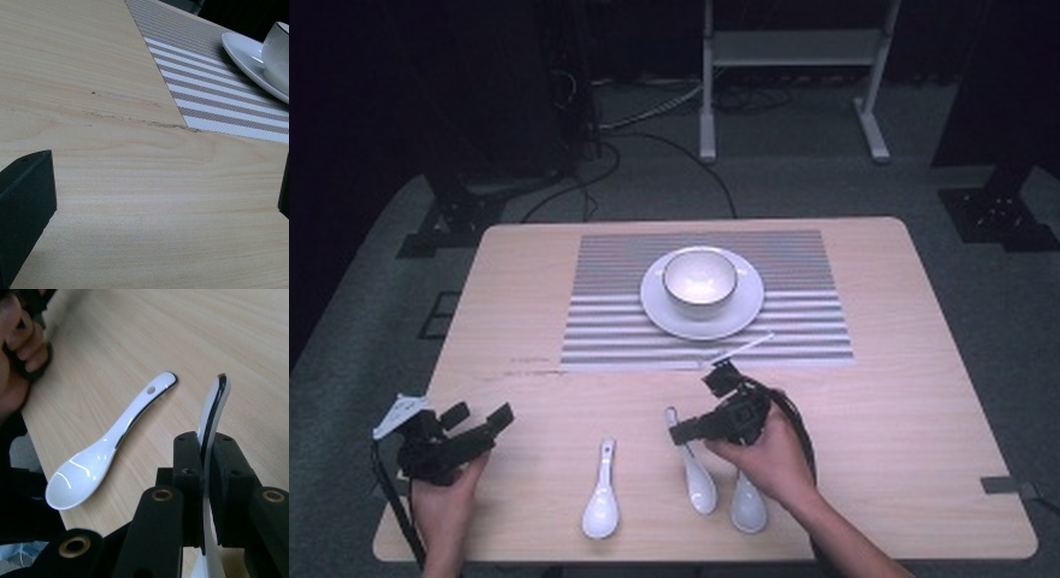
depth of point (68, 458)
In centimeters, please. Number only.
25.0
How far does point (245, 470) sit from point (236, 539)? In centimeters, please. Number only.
2.0
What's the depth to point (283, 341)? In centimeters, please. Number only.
14.8
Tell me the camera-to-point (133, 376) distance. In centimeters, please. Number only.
22.6
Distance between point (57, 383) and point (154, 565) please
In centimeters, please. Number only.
28.4
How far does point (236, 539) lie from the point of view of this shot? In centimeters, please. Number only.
7.3
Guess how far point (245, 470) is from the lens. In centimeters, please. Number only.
7.4
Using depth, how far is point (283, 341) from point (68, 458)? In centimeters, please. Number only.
20.0
